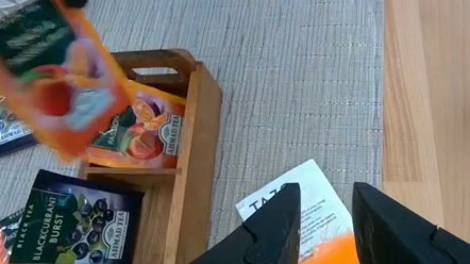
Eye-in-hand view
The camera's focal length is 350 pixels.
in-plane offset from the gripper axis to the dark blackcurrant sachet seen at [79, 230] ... Left 14.0 cm; down 7.3 cm
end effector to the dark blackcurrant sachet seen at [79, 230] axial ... 8.6 cm
